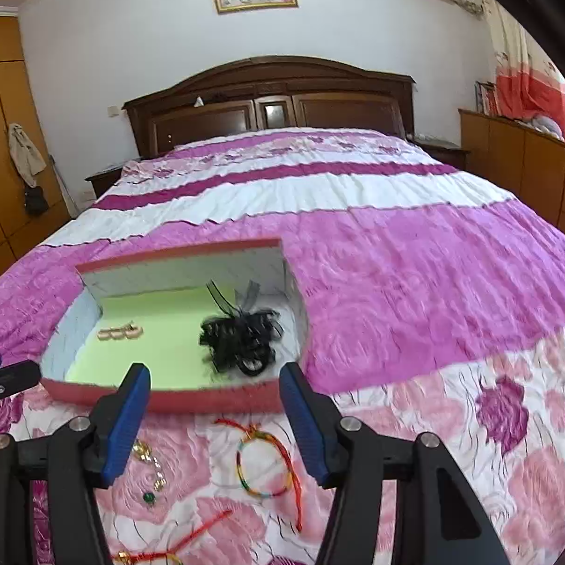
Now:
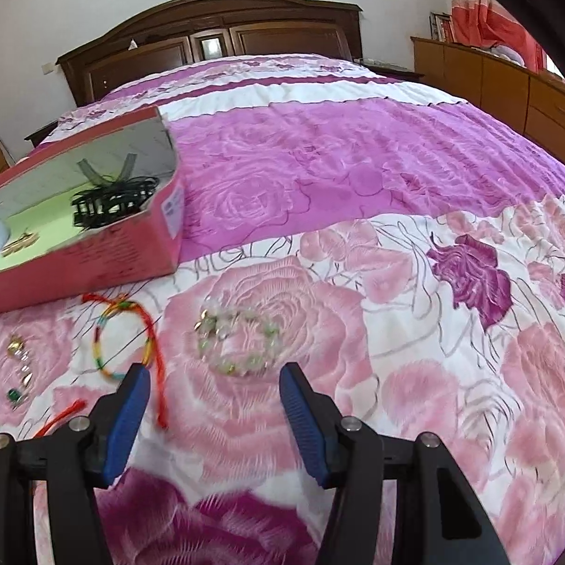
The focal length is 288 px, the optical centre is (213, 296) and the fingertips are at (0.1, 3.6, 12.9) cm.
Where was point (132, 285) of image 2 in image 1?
[261, 415]
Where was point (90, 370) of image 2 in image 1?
[232, 486]
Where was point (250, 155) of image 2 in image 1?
[347, 286]
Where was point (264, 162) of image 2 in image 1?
[363, 303]
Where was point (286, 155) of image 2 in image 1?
[378, 294]
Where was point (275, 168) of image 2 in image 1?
[372, 312]
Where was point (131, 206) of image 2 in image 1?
[260, 343]
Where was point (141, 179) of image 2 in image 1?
[263, 311]
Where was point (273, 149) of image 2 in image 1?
[366, 283]
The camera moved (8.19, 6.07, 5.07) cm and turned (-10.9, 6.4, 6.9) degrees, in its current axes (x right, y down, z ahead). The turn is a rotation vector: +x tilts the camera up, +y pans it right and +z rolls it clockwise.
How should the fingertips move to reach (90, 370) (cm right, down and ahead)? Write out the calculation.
Same point in image 1: (232, 486)
Lens distortion: too large to triangulate
Depth ≈ 15.8 cm
Right of the camera ≈ -7.4 cm
Down from the camera ≈ 4.5 cm
Offset = (right, down, depth) − fingertips = (-7.4, 4.5, 15.8) − (0.1, 3.6, 12.9) = (-7.5, 0.9, 2.9) cm
Between the fingers? no
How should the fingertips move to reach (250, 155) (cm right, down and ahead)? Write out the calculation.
Same point in image 1: (347, 286)
Lens distortion: too large to triangulate
Depth ≈ 27.9 cm
Right of the camera ≈ 4.0 cm
Down from the camera ≈ -15.1 cm
Offset = (right, down, depth) − fingertips = (4.0, -15.1, 27.9) − (0.1, 3.6, 12.9) = (3.9, -18.7, 15.0) cm
Between the fingers? no
